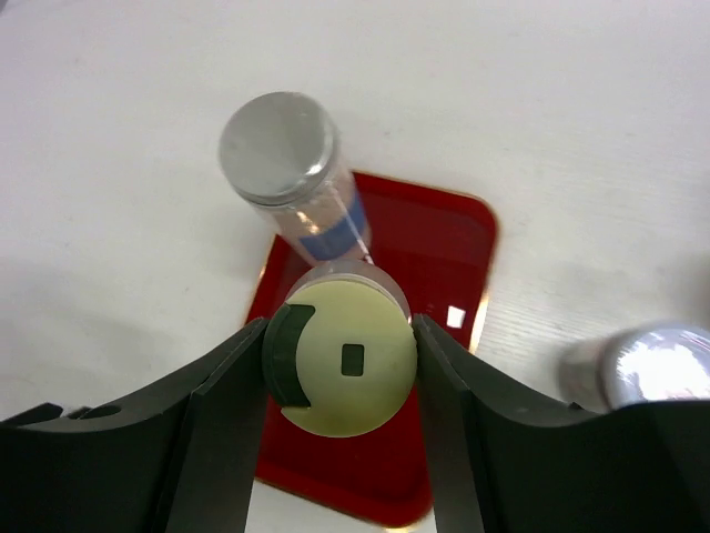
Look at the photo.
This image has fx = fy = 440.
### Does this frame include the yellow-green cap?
Yes

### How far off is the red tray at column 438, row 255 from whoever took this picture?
Its depth is about 0.337 metres.

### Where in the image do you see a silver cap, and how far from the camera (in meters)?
column 643, row 368, 0.214 metres

